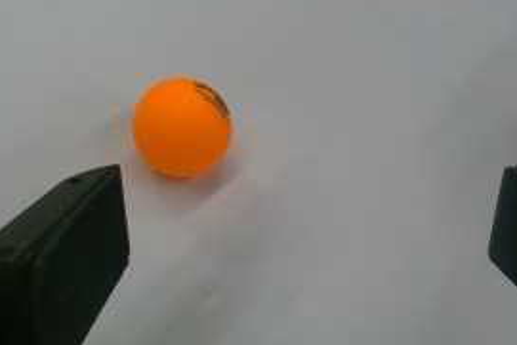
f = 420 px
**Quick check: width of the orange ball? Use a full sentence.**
The orange ball has a width of 3.9 cm.

